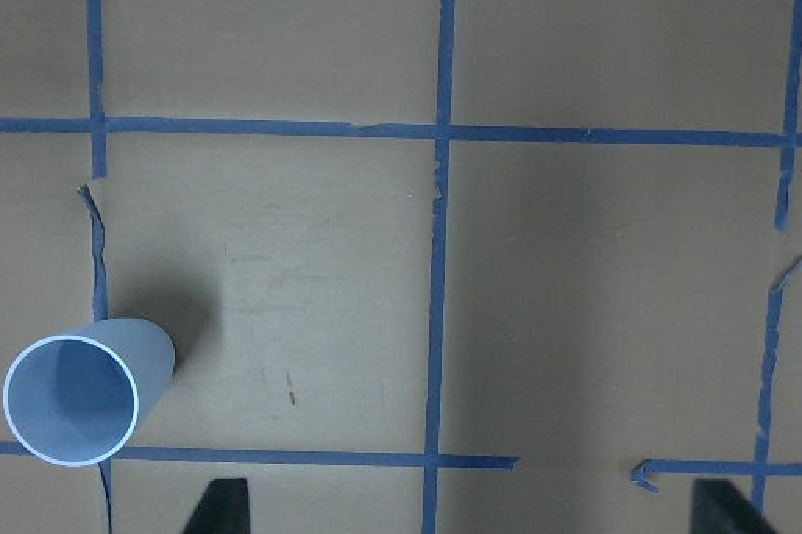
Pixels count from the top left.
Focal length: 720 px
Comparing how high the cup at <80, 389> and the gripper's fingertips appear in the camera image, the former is higher.
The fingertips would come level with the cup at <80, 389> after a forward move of 32 centimeters.
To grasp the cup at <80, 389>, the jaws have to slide left.
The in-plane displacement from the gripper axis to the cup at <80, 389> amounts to 24 centimeters left and 8 centimeters down.
